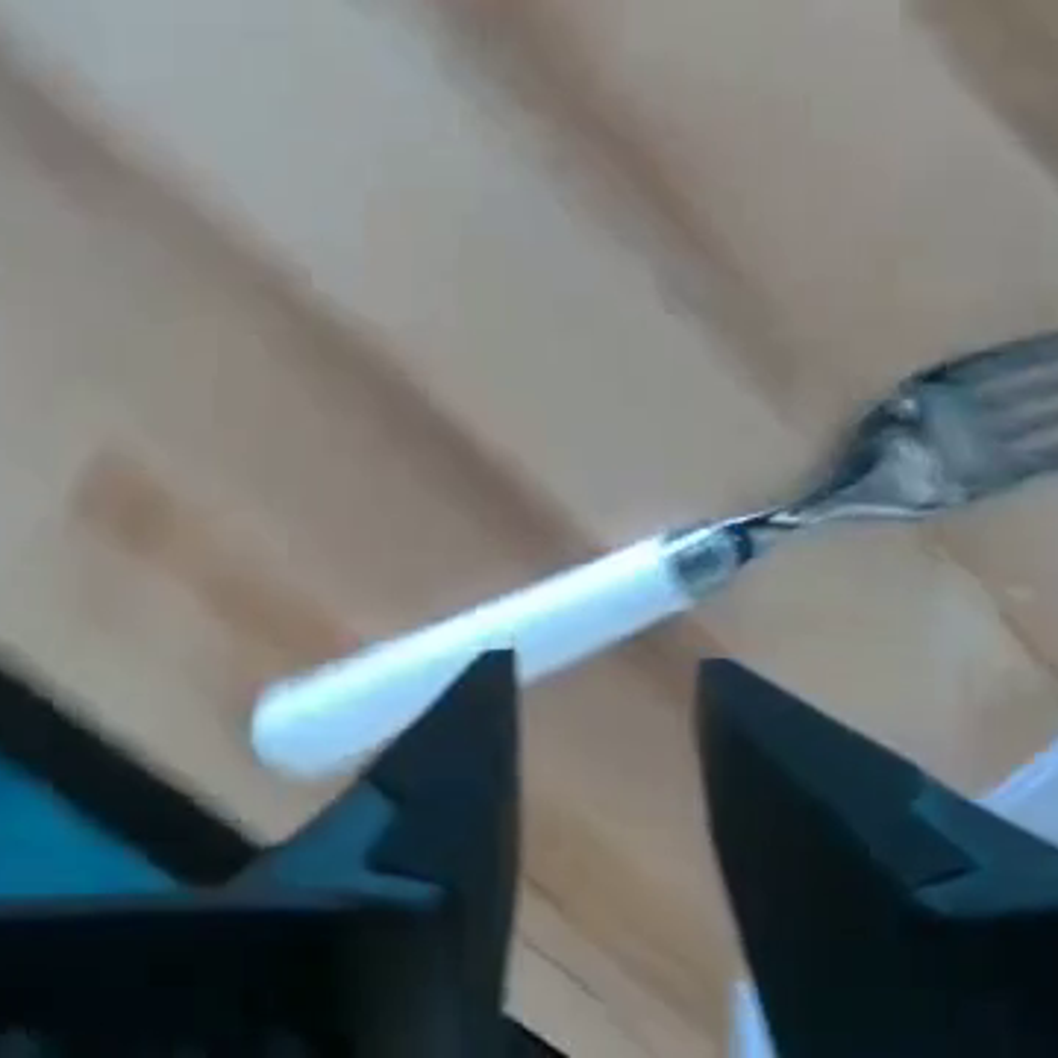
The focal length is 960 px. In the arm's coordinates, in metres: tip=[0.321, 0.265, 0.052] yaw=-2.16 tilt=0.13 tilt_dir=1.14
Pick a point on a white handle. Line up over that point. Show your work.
White handle: pixel (318, 715)
Going straight down, the gripper lands at: (646, 517)
Gap right in the image ≈ -0.057 m
Gap up in the image ≈ -0.038 m
Image right, in the arm's axes = (cos(yaw), sin(yaw)) = (cos(-2.16), sin(-2.16)) = (-0.556, -0.831)
Image up, in the arm's axes = (-sin(yaw), cos(yaw)) = (0.831, -0.556)
Move = gap right × image right + gap up × image up = -0.057 × (-0.556, -0.831) + (-0.038) × (0.831, -0.556) = (0.000, 0.068) m
New position = tip + move = (0.321, 0.265) + (0.000, 0.068) = (0.321, 0.333) m
Length of the move = √(0.000² + 0.068²) = 0.068 m
Lined up before the move (within 0.02 m)? 0.068 ≥ 0.02, so no
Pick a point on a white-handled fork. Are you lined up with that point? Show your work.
White-handled fork: pixel (553, 612)
Going straight down, the gripper lands at: (646, 517)
Gap right in the image ≈ -0.016 m
Gap up in the image ≈ -0.016 m
Image right, in the arm's axes = (cos(yaw), sin(yaw)) = (cos(-2.16), sin(-2.16)) = (-0.556, -0.831)
Image up, in the arm's axes = (-sin(yaw), cos(yaw)) = (0.831, -0.556)
Move = gap right × image right + gap up × image up = -0.016 × (-0.556, -0.831) + (-0.016) × (0.831, -0.556) = (-0.004, 0.022) m
New position = tip + move = (0.321, 0.265) + (-0.004, 0.022) = (0.317, 0.287) m
Length of the move = √((-0.004)² + 0.022²) = 0.022 m
Lined up (within 0.02 m)? 0.022 ≥ 0.02, so no
